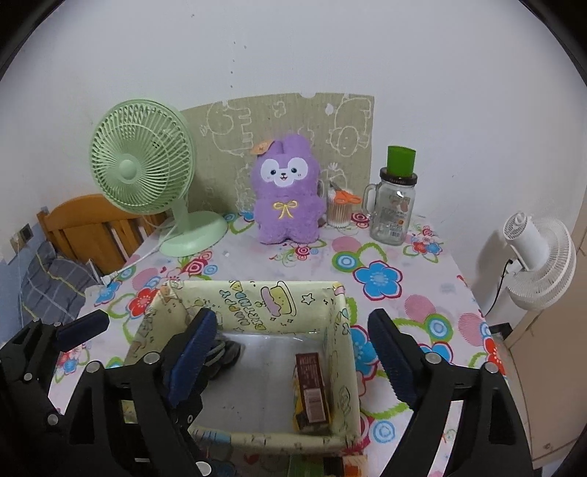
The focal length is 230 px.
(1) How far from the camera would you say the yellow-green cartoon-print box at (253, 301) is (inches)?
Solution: approximately 9.1 inches
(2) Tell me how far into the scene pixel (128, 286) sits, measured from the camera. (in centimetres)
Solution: approximately 36.3 centimetres
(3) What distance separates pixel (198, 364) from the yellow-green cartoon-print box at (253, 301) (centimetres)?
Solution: approximately 14.9 centimetres
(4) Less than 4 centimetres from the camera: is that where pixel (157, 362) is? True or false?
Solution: false
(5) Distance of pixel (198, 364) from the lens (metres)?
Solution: approximately 0.082 metres
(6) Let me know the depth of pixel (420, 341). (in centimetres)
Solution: approximately 24.9 centimetres
